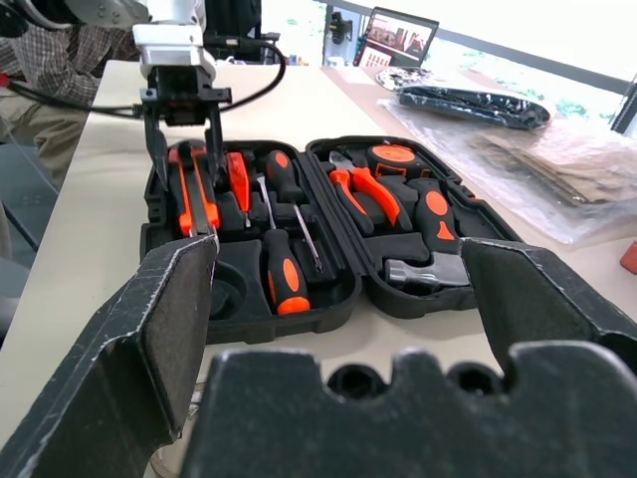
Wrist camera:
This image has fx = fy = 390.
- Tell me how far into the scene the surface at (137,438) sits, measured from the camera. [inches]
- 2.5 inches.
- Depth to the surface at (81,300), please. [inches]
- 10.4 inches.
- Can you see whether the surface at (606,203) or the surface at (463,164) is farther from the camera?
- The surface at (463,164).
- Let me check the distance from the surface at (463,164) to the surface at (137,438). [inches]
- 19.1 inches.
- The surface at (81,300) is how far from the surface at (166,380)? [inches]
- 9.5 inches.
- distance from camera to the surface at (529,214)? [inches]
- 15.8 inches.
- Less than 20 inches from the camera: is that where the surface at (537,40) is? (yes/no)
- No.
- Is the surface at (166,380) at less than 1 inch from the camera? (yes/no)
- No.
